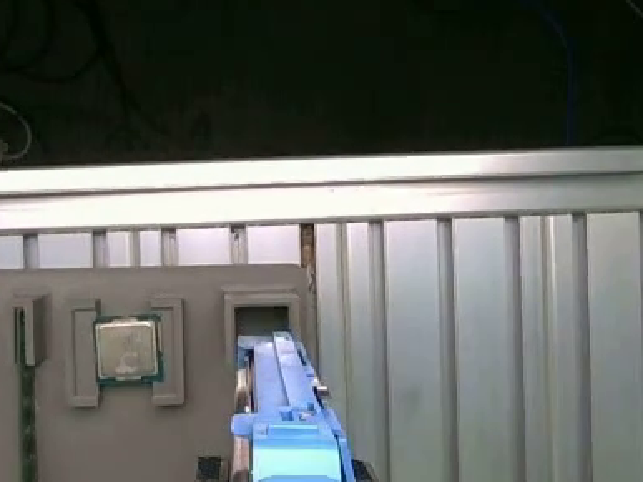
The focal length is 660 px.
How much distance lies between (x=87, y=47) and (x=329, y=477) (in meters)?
1.182

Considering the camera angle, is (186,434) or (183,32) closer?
(186,434)

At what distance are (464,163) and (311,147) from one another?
83.0 centimetres

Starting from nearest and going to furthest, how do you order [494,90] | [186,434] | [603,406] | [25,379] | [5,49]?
[25,379] < [186,434] < [603,406] < [5,49] < [494,90]

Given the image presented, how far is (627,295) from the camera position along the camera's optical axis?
40.5 cm

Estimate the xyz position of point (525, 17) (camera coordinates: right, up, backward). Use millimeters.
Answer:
(376, 415, -1256)

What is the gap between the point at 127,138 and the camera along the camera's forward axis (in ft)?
3.806

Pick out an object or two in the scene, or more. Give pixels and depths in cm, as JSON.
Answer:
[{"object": "grey fixture plate", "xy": [145, 461], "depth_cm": 36.4}, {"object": "disk", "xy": [296, 447], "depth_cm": 12.8}, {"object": "processor chip", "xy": [127, 349], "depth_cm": 34.9}]

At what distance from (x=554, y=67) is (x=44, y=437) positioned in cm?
116.6

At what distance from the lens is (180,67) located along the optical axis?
3.836 feet

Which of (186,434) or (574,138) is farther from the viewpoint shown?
(574,138)

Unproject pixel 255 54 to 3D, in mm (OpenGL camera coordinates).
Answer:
(-122, 341, -1186)

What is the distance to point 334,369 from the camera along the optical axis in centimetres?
38.3

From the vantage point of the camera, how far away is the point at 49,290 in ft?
1.158

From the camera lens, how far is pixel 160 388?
354 millimetres

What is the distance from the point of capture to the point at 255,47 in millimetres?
1186

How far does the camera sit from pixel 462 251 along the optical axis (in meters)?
0.392

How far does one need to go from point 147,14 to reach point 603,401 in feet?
3.373
